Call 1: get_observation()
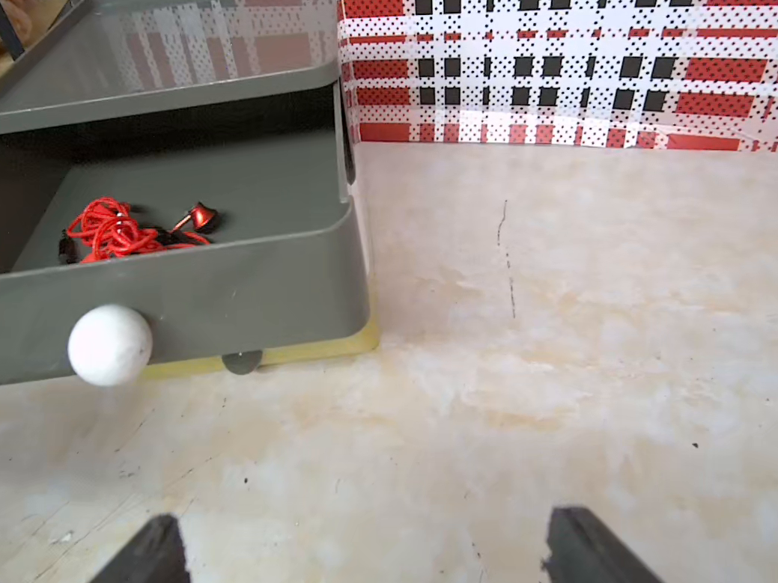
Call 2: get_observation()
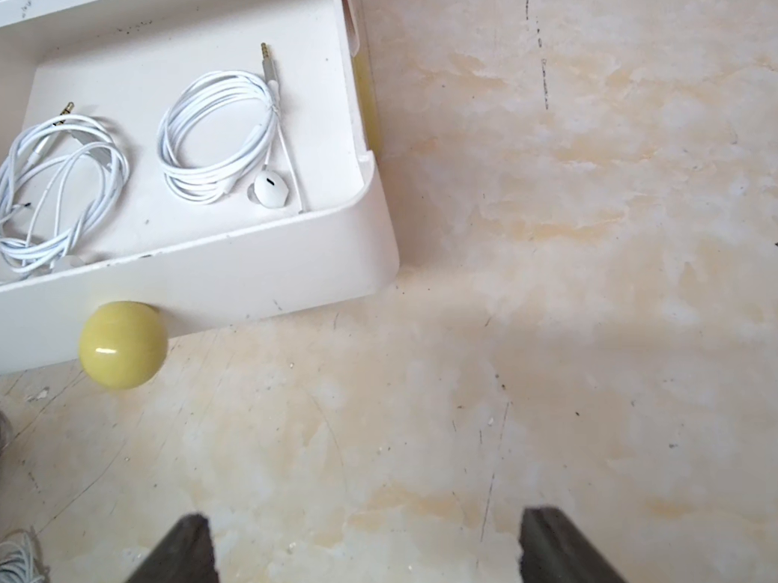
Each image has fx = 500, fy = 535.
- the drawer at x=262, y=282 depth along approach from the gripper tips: 94 mm
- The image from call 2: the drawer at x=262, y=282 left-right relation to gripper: Left
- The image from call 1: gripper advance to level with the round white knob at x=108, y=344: 89 mm
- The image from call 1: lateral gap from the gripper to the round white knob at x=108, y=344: 94 mm left
